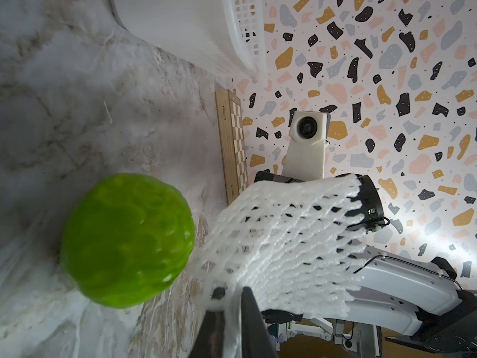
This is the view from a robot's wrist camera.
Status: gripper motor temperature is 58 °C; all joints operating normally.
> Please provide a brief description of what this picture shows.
A white mesh item lies across the gripper's dark fingers beside a bumpy green object on a marbled surface, with a white robot arm and a speckled patterned backdrop to the right.
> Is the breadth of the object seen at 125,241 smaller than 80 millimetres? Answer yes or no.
yes
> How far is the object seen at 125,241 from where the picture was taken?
~102 millimetres
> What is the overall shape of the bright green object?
Roughly round, with a bumpy surface
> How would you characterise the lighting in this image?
The patterned backdrop is brightly lit, while the marbled surface on the left appears dimmer.
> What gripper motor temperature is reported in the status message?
58 °C
